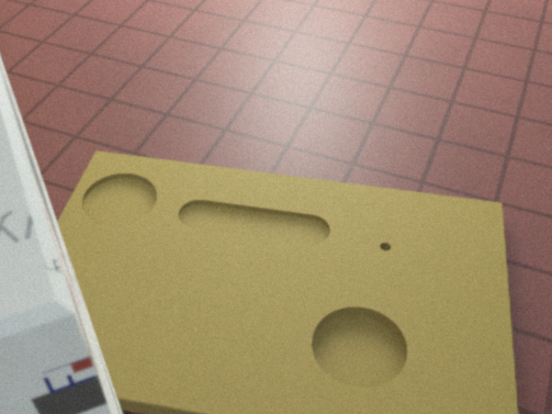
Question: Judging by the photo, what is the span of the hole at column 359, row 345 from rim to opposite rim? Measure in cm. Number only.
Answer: 3.7

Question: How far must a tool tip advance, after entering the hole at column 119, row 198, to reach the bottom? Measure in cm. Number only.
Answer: 0.3

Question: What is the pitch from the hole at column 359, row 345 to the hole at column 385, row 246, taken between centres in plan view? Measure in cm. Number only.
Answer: 5.4

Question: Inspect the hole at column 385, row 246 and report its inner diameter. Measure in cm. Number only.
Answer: 0.5

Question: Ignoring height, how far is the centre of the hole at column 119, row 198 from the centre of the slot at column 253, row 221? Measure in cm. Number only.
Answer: 6.5

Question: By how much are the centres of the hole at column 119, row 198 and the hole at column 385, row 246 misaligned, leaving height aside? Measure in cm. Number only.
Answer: 12.6

